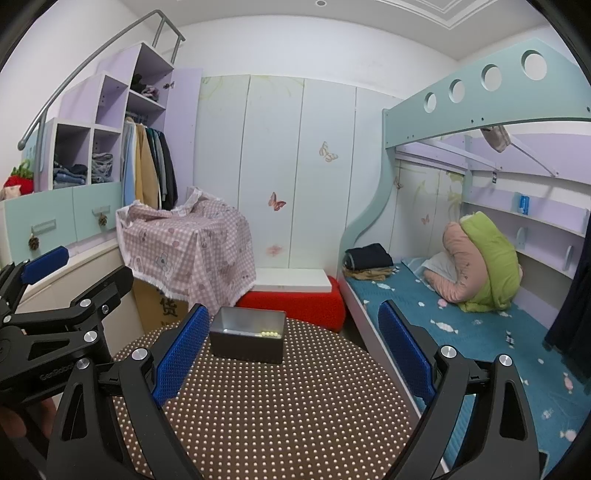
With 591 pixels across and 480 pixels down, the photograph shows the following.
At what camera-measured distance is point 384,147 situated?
4.938 feet

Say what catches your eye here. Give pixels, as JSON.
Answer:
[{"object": "beads", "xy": [270, 333]}]

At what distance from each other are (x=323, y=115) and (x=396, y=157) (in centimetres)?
64.1

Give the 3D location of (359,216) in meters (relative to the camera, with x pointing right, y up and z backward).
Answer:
(0.511, 0.216, -1.660)

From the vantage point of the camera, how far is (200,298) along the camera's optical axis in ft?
2.975

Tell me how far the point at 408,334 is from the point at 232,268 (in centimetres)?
125.4

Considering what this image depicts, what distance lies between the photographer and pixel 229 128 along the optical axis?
4.779 ft

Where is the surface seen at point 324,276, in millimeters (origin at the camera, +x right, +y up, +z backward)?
(236, -223, -1622)

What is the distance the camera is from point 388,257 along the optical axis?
4.890 feet

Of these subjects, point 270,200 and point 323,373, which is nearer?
point 323,373

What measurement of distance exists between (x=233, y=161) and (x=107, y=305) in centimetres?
159.9

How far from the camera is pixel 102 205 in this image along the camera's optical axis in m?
0.821

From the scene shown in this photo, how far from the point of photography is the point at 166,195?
1326 millimetres

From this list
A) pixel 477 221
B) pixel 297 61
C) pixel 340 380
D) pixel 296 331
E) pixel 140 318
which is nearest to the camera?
pixel 340 380

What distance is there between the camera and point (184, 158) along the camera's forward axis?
1.431 metres

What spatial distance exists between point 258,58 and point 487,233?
2.033m

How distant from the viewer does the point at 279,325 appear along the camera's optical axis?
48.4 cm

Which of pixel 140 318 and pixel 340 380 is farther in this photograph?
pixel 140 318
